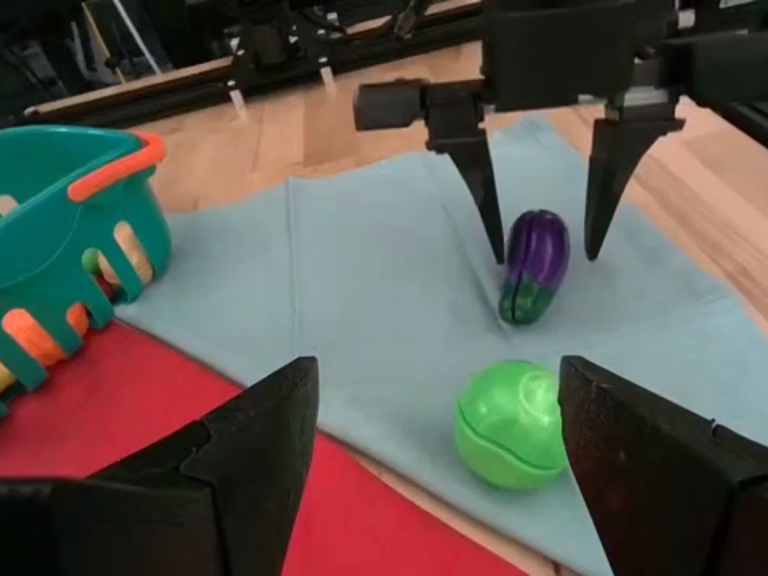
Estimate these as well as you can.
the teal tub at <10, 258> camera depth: 26.2 centimeters
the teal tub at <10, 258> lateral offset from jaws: left 20.6 centimeters
